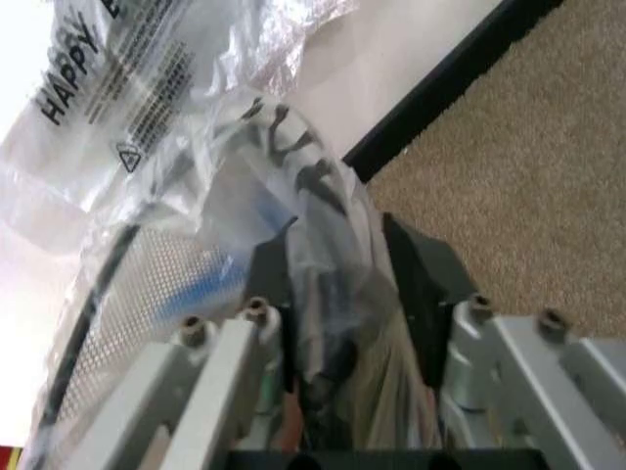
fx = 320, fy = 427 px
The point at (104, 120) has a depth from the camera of 0.28 m.
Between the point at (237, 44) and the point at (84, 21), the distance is 0.11 m.
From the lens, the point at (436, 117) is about 0.41 m away.
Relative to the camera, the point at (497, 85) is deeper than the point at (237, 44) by 0.09 m.
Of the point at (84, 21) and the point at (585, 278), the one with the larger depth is the point at (585, 278).
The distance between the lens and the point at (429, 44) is 0.36 m.
